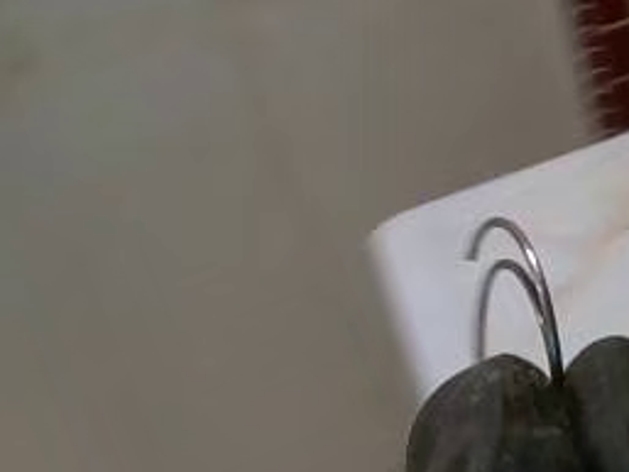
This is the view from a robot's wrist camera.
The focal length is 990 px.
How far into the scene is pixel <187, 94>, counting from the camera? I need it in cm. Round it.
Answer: 95cm
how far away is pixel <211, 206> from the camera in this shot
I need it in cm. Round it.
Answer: 98cm
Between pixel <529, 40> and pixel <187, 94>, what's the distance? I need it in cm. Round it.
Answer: 31cm
